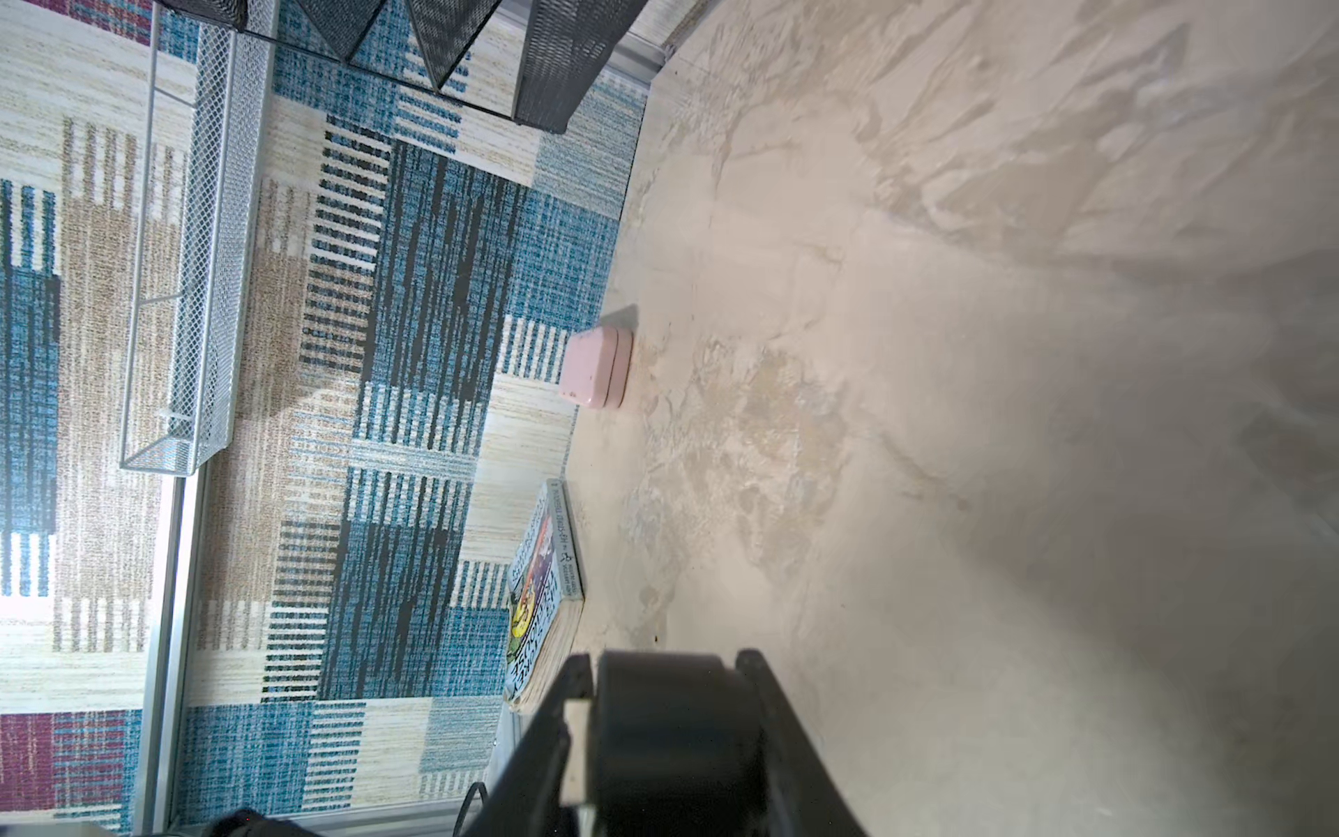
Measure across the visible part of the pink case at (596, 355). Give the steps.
Real size: about 6.5 cm
Edge pixels: (588, 406), (602, 325)
Size in the image = sqrt((602 - 588)^2 + (406 - 325)^2) = 82 px
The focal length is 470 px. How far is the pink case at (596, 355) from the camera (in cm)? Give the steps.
Distance = focal length * real size / size in the image = 470 * 6.5 / 82 = 37.3 cm
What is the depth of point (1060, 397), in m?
0.10
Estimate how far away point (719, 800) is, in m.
0.07
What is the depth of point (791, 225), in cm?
21.4
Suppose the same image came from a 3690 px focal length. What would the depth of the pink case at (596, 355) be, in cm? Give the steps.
Distance = focal length * real size / size in the image = 3690 * 6.5 / 82 = 292.5 cm
